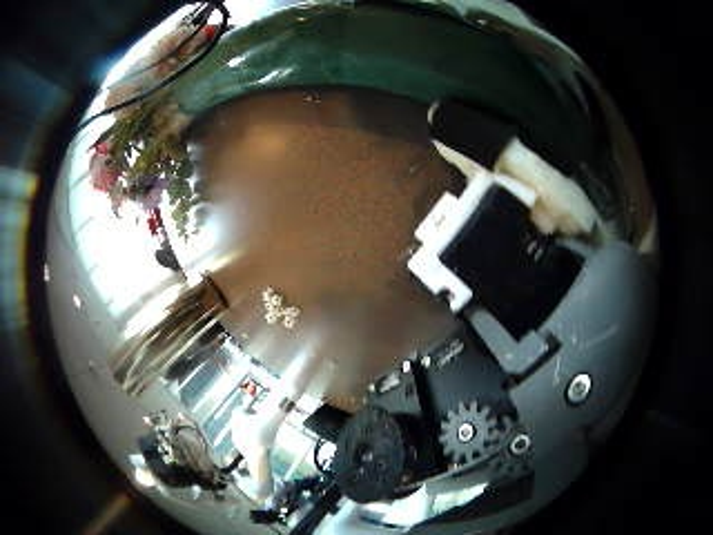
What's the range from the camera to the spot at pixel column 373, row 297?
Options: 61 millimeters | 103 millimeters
103 millimeters
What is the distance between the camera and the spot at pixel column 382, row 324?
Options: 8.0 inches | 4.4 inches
4.4 inches
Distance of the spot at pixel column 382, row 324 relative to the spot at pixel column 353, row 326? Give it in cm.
2.6 centimeters.
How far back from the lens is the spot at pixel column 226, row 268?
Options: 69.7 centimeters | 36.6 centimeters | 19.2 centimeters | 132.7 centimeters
19.2 centimeters
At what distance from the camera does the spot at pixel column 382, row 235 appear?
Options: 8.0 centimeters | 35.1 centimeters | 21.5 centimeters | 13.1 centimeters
8.0 centimeters
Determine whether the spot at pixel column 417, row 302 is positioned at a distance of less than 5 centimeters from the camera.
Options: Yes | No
No
